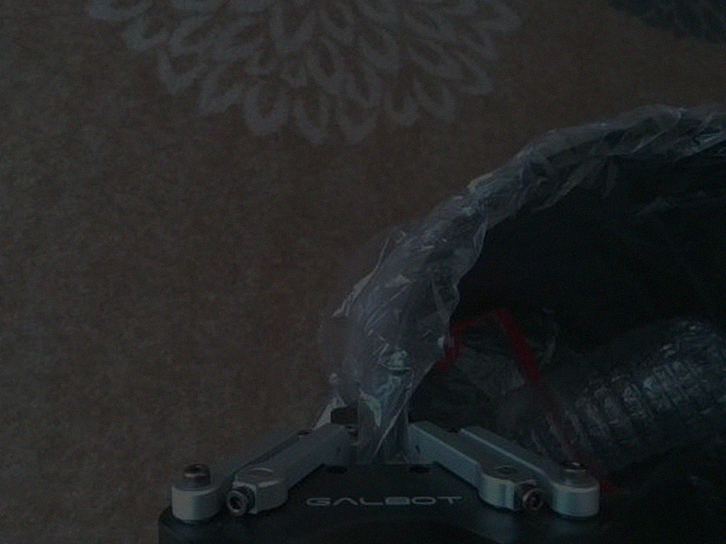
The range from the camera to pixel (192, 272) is 0.444 metres.
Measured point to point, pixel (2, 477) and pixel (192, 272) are 0.193 metres apart.
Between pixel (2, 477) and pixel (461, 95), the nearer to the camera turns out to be pixel (2, 477).
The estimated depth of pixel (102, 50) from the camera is 0.486 metres.
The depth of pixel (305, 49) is 0.541 metres.
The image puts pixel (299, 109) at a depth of 0.518 metres.
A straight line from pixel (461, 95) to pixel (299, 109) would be 0.166 metres long.
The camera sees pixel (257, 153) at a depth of 0.492 metres.
